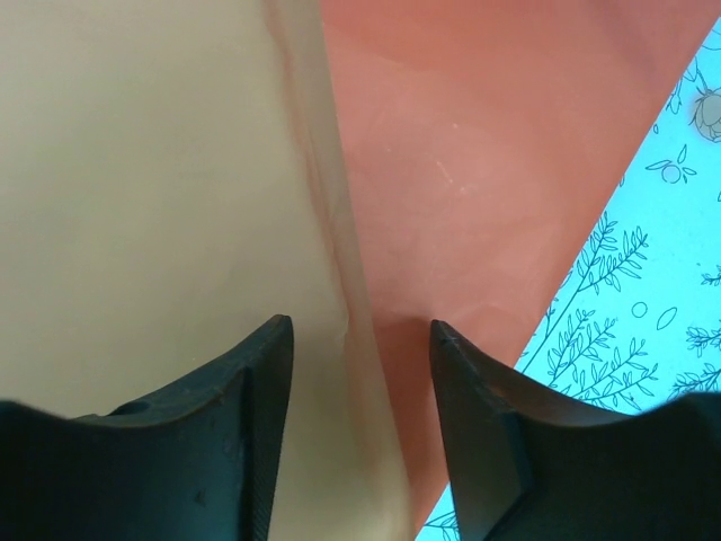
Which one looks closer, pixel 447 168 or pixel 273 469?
pixel 273 469

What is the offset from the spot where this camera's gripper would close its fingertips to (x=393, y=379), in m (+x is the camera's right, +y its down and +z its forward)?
(0.013, 0.021, 0.012)

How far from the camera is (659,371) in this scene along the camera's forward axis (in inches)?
6.61

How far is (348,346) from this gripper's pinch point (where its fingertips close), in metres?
0.02

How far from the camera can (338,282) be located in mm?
164

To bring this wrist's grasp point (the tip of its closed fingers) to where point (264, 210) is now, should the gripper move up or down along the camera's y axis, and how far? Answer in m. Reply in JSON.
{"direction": "up", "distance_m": 0.042}

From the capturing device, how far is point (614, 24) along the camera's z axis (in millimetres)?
176

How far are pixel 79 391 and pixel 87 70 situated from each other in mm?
120

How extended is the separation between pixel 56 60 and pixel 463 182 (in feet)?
0.53

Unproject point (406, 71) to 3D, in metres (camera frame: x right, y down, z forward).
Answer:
(0.019, -0.078, 0.171)

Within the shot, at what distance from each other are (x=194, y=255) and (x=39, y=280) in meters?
0.06

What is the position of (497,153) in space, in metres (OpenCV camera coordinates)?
(0.055, -0.045, 0.170)

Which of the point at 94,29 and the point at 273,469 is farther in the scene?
the point at 94,29

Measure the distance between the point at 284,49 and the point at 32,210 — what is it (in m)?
0.11

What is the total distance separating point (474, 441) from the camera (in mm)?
83

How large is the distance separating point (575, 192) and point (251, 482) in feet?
0.50

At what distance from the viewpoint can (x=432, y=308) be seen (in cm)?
16.5

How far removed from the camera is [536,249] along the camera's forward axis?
0.554 ft

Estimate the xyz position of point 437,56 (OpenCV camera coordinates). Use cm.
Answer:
(3.2, -8.4, 17.2)

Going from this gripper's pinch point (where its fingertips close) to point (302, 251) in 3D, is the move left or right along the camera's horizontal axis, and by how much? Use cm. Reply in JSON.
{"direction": "left", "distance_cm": 2.1}

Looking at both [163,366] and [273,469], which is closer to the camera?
[273,469]

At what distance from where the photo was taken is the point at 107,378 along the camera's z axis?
6.25 inches

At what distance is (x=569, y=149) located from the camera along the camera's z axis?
0.564ft

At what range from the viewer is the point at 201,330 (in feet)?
0.53

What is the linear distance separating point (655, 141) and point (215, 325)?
7.29 inches
